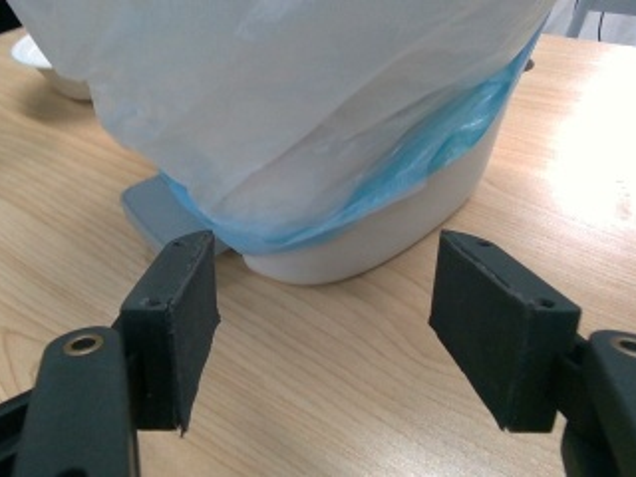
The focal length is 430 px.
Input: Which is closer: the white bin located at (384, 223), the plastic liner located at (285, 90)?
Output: That's the plastic liner.
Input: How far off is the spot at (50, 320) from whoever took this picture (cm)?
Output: Roughly 20.1 cm from the viewpoint.
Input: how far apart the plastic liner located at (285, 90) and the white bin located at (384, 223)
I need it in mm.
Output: Around 88 mm.
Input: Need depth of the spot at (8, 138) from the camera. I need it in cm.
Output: Approximately 32.7 cm.
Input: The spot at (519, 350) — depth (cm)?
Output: It's about 7.3 cm away.
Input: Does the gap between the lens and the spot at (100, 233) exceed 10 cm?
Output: yep
